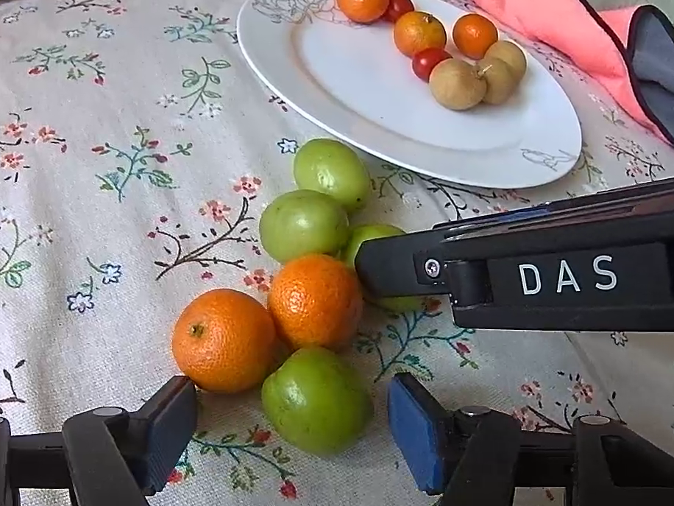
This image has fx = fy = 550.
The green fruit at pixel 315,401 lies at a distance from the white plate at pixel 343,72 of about 19.0 cm.
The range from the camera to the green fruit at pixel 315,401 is 14.9 cm.
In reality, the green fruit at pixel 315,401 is 2.9 cm wide.
